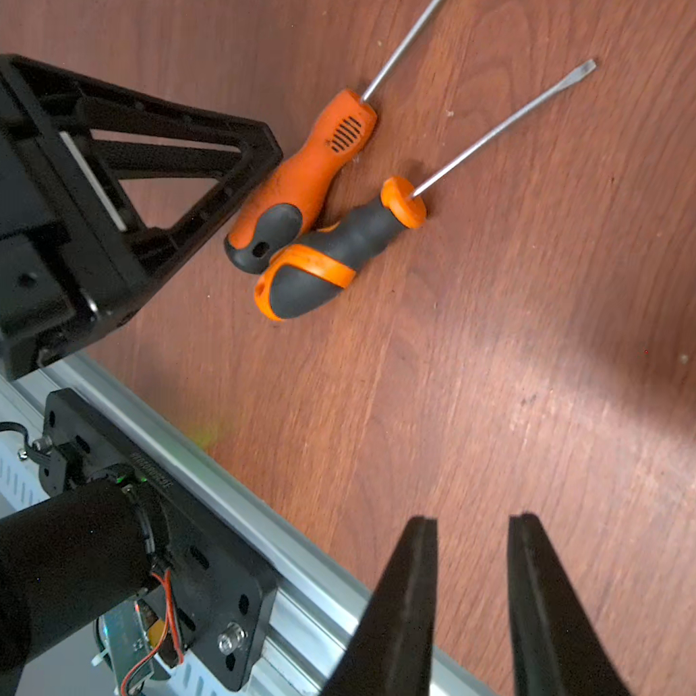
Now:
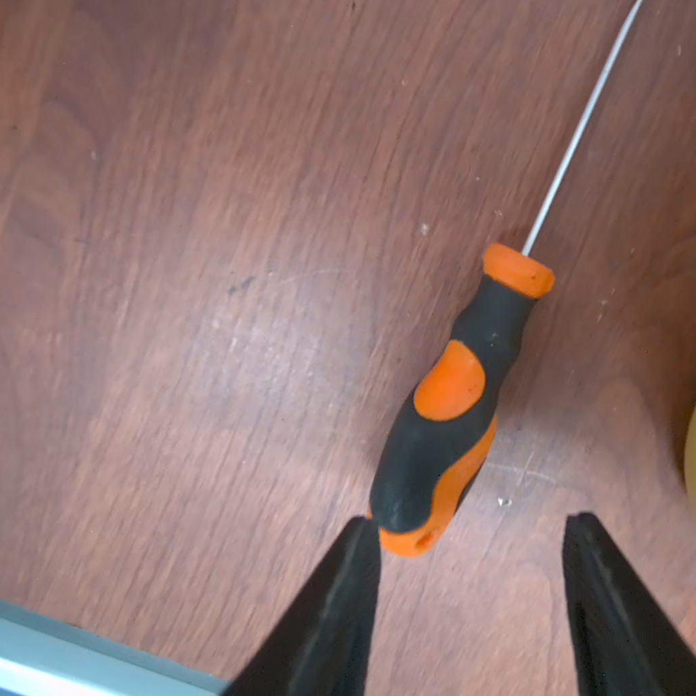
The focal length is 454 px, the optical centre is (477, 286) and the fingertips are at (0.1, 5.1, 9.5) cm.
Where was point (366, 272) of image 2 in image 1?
[630, 394]
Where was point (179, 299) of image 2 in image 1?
[487, 406]
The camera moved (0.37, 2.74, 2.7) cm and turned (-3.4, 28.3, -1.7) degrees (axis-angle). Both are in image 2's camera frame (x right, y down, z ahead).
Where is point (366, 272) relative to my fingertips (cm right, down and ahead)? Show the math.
Same point in image 1: (630, 394)
Lens distortion: small, but non-square pixels can throw off triangulation
Depth by eye ≈ 12.7 cm
Right of the camera = (x - centre x) × depth / focal length = (366 - 477) × 12.7 / 454 = -3.1 cm
Down from the camera = (y - centre y) × depth / focal length = (272 - 286) × 12.7 / 454 = -0.4 cm
Offset = (right, down, depth) - fingertips = (-3.1, -0.4, 12.7) - (0.1, 5.1, 9.5) = (-3.2, -5.5, 3.2) cm
Between the fingers? no
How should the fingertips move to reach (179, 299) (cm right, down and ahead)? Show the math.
Same point in image 1: (487, 406)
Lens distortion: small, but non-square pixels can throw off triangulation
Depth by eye ≈ 12.3 cm
Right of the camera = (x - centre x) × depth / focal length = (179 - 477) × 12.3 / 454 = -8.1 cm
Down from the camera = (y - centre y) × depth / focal length = (299 - 286) × 12.3 / 454 = 0.4 cm
Offset = (right, down, depth) - fingertips = (-8.1, 0.4, 12.3) - (0.1, 5.1, 9.5) = (-8.2, -4.7, 2.8) cm
Between the fingers? no
